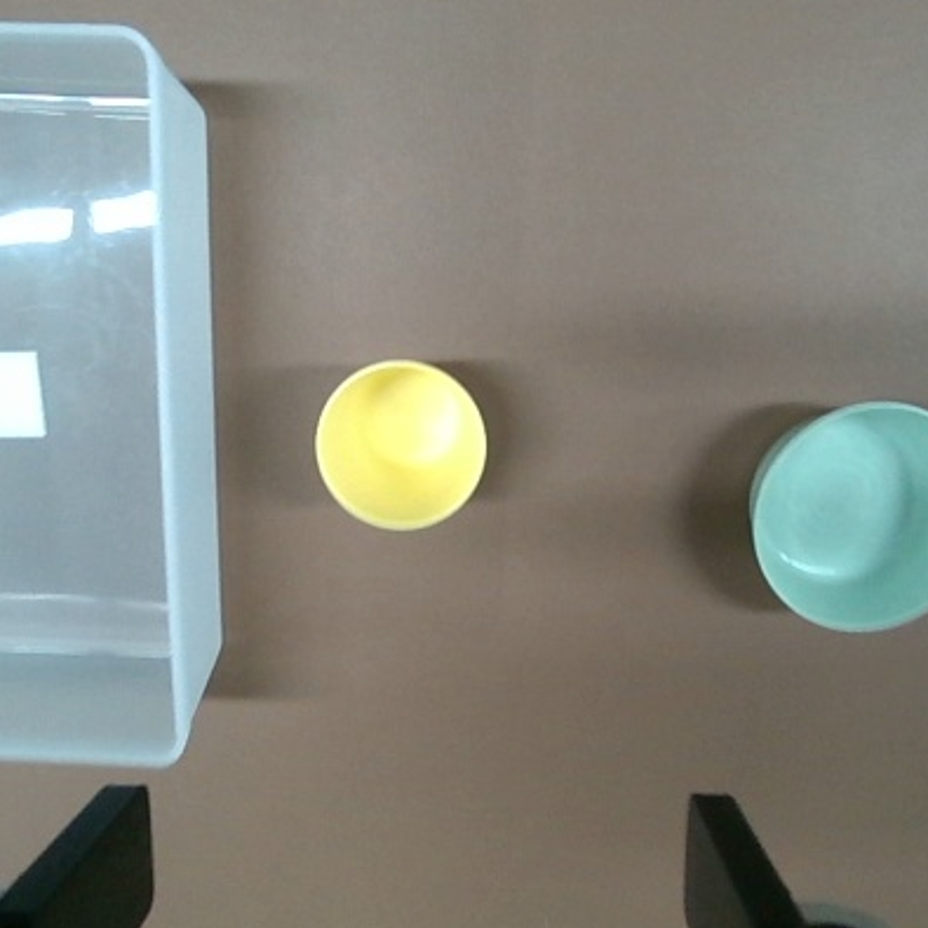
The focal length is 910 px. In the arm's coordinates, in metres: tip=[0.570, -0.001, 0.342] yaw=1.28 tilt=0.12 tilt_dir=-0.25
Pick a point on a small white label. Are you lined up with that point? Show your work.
Small white label: pixel (8, 379)
Going straight down, the gripper lands at: (452, 514)
Error right in the picture: about -0.239 m
Error up in the picture: about 0.062 m
Picture right, in the arm's axes = (cos(yaw), sin(yaw)) = (cos(1.28), sin(1.28)) = (0.287, 0.958)
Picture up, in the arm's axes = (-sin(yaw), cos(yaw)) = (-0.958, 0.287)
Move = error right * picture right + error up * picture up = -0.239 * (0.287, 0.958) + 0.062 * (-0.958, 0.287) = (-0.128, -0.211) m
Target = tip + move = (0.570, -0.001) + (-0.128, -0.211) = (0.442, -0.212) m
Distance to move = sqrt((-0.128)^2 + (-0.211)^2) = 0.247 m
Lined up (within 0.02 m)? 0.247 >= 0.02, so no
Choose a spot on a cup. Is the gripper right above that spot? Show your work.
Cup: pixel (870, 501)
Going straight down, the gripper lands at: (452, 514)
Error right in the picture: about 0.231 m
Error up in the picture: about -0.013 m
Picture right, in the arm's axes = (cos(yaw), sin(yaw)) = (cos(1.28), sin(1.28)) = (0.287, 0.958)
Picture up, in the arm's axes = (-sin(yaw), cos(yaw)) = (-0.958, 0.287)
Move = error right * picture right + error up * picture up = 0.231 * (0.287, 0.958) + (-0.013) * (-0.958, 0.287) = (0.079, 0.218) m
Target = tip + move = (0.570, -0.001) + (0.079, 0.218) = (0.649, 0.217) m
Distance to move = sqrt(0.079^2 + 0.218^2) = 0.232 m
Lined up (within 0.02 m)? 0.232 >= 0.02, so no
